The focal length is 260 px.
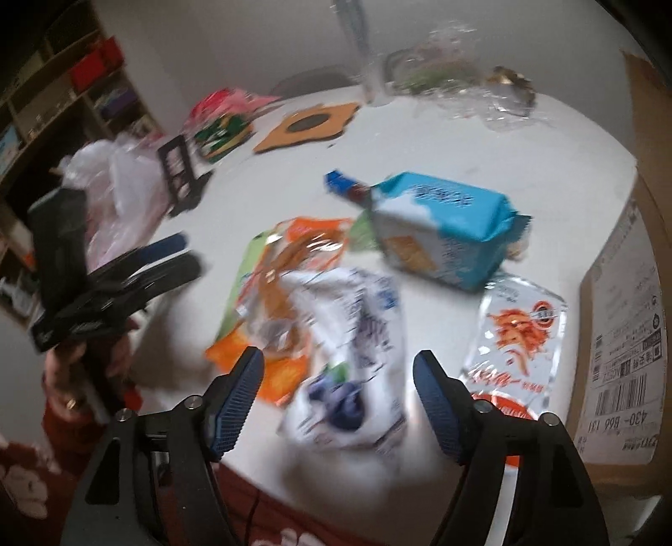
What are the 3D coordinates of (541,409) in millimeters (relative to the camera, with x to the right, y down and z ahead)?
(131, 78, 110)

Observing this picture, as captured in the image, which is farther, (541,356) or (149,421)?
(541,356)

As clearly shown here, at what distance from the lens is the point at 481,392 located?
0.127m

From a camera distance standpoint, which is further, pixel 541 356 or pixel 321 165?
pixel 321 165

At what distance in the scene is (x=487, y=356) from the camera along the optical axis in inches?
5.50

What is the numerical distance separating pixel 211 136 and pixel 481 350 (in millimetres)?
621

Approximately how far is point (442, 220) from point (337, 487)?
6.69 inches

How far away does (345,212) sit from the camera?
10.18 inches

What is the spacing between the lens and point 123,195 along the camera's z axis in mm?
319

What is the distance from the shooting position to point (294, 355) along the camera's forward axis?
0.169 meters

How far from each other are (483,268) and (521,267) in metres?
0.060

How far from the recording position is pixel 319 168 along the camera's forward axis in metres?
0.328

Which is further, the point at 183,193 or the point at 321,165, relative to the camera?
the point at 183,193

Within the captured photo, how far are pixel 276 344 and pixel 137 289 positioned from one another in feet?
0.336

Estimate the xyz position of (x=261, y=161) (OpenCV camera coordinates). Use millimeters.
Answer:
(-129, -218, 406)

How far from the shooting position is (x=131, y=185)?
0.337 m

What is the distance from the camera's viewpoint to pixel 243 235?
29.1 centimetres

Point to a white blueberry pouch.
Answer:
[357, 366]
